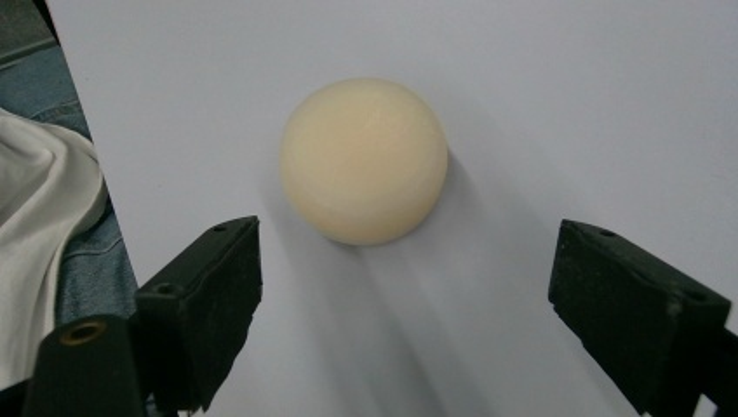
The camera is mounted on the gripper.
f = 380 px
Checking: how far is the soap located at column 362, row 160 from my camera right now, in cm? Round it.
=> 13
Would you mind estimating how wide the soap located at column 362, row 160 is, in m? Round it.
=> 0.07
